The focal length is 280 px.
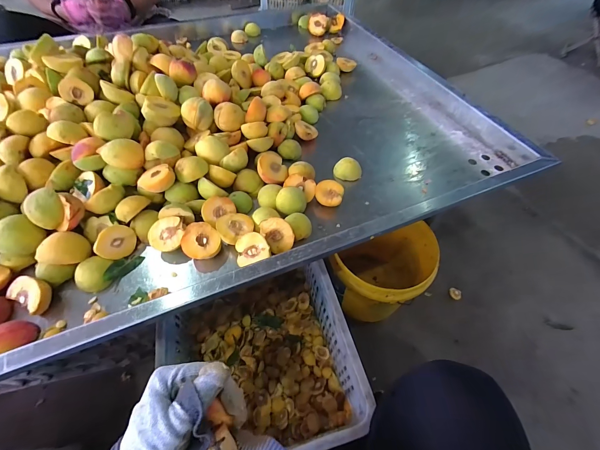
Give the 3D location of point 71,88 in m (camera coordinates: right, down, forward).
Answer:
(-0.473, -0.283, 0.580)

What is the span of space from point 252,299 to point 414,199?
470 mm

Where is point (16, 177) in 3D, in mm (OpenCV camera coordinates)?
(-501, -84, 494)

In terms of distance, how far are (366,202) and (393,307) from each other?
15.60 inches

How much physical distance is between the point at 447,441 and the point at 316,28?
1.224 m

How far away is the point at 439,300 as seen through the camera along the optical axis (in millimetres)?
861

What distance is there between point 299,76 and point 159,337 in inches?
30.14

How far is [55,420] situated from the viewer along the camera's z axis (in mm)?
716

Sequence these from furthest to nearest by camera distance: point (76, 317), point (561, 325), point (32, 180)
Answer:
point (561, 325) > point (32, 180) > point (76, 317)

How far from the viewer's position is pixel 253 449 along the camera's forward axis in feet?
0.838

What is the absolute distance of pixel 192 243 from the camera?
1.574 feet

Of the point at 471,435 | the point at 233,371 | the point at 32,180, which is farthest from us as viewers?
the point at 233,371

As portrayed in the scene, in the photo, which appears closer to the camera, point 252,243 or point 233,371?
point 252,243

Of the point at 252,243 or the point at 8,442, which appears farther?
the point at 8,442

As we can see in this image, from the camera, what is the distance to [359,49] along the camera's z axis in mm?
1024

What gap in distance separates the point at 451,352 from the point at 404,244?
0.320 meters

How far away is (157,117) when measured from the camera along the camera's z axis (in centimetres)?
57.4

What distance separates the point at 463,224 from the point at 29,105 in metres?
1.268

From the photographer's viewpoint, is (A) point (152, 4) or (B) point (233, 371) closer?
(B) point (233, 371)

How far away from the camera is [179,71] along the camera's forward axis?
64.4 cm

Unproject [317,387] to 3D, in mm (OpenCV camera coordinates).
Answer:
(40, 364, 625)

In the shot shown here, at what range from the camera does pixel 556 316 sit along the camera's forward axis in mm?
878

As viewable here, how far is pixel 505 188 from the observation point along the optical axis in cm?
116.2
